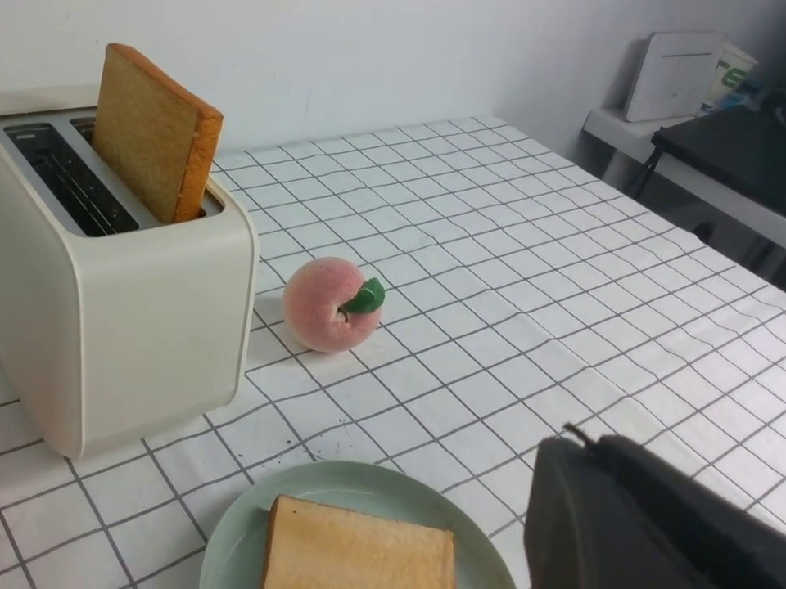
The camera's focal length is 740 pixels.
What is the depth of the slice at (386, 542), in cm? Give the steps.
True size: about 10.9 cm
Opposite edges: (268, 542), (452, 542)
Apparent size = 452 - 268 = 184 px
Distance = focal length * true size / apparent size = 740 * 10.9 / 184 = 43.8 cm
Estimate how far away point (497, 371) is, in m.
0.637
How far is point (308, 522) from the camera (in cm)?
42.7
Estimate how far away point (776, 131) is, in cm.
129.0
